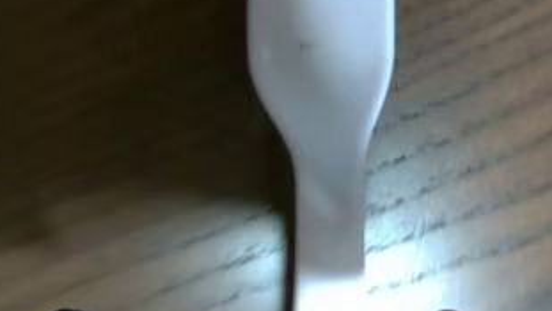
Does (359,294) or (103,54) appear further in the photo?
(359,294)

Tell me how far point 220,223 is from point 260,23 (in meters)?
0.040

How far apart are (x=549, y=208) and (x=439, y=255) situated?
2.5 centimetres

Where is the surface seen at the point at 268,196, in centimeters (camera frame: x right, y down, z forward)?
(-0.2, 0.8, 11.6)

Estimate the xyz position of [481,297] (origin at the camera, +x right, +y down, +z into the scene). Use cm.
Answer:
(4.5, 3.1, 13.1)

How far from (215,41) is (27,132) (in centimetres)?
3.9

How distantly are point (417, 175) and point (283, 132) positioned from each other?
0.030 metres

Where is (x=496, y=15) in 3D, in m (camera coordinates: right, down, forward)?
(0.041, -0.027, 0.110)

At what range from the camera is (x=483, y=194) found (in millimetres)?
122

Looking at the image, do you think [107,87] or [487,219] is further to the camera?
[487,219]

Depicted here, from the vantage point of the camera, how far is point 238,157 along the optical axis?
0.367 ft

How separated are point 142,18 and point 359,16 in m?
0.039

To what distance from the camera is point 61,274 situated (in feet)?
0.377

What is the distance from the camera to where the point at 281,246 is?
0.120m

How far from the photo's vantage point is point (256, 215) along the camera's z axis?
0.383ft

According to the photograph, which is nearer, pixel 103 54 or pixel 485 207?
pixel 103 54

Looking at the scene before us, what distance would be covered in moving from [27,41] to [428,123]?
0.077 m

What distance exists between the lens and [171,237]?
116mm

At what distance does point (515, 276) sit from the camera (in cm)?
13.0

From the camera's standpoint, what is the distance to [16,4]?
9.7 centimetres

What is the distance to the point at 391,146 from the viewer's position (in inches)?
4.55
